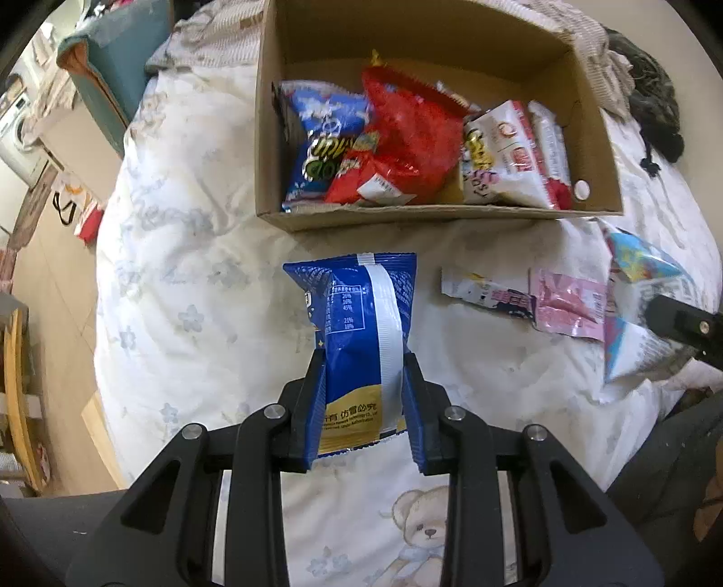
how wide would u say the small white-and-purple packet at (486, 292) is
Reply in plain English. My estimate is 22 mm.
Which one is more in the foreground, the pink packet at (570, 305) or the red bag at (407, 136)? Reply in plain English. The red bag is in front.
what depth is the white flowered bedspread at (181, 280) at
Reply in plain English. It's about 185 mm away.
